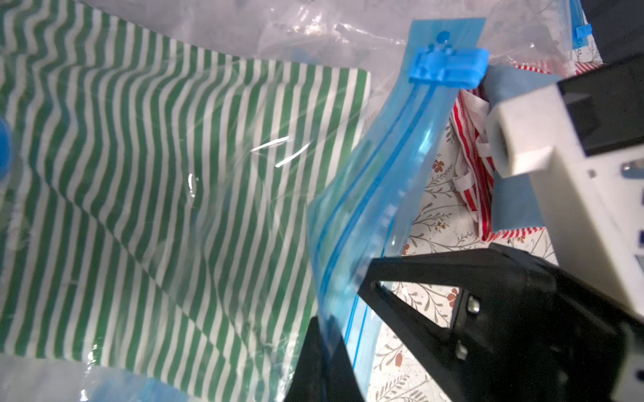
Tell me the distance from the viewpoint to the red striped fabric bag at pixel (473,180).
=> 22.7 centimeters
